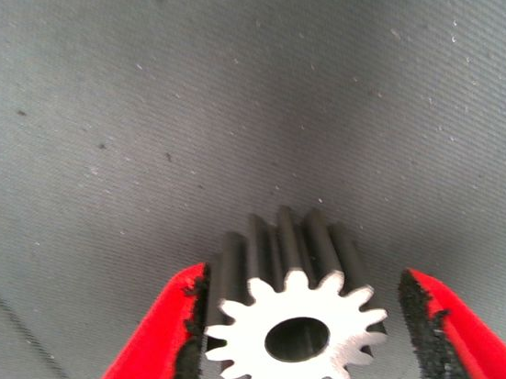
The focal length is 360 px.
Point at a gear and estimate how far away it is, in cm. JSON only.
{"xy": [295, 308], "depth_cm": 7.7}
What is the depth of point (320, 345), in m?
0.085
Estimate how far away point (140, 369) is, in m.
0.060
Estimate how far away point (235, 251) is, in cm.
9.0
